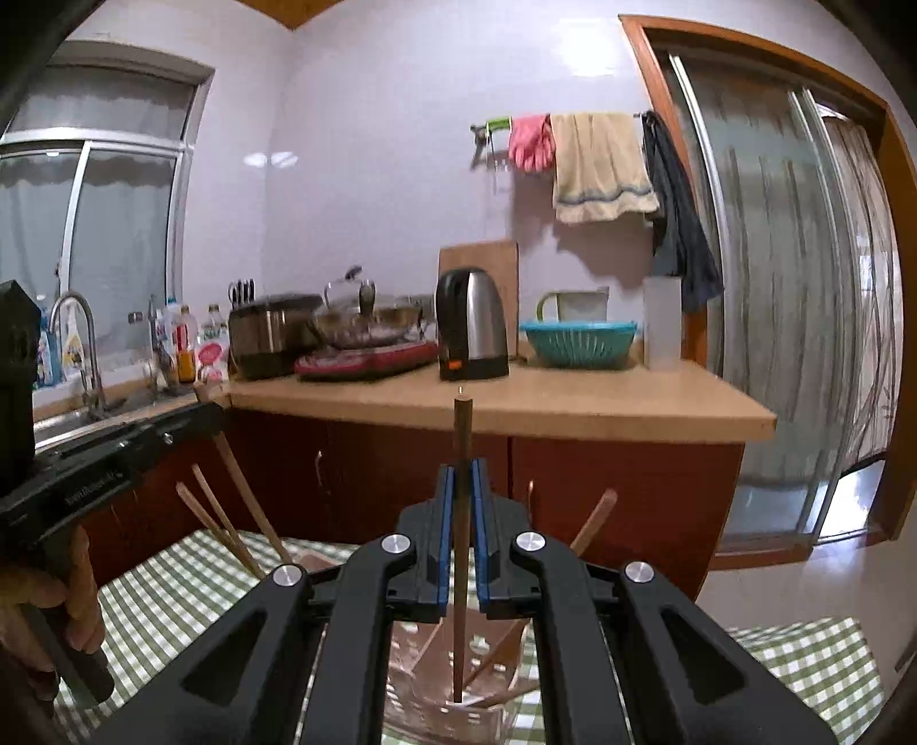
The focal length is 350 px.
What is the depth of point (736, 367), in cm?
101.4
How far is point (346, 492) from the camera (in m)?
0.665
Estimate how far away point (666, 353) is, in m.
0.686
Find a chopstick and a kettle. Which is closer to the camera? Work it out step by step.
Chopstick: pixel (250, 562), depth ~ 18.5 cm
Kettle: pixel (469, 309), depth ~ 66.0 cm
Compare the depths: 18.5 < 66.0
Closer to the camera: chopstick
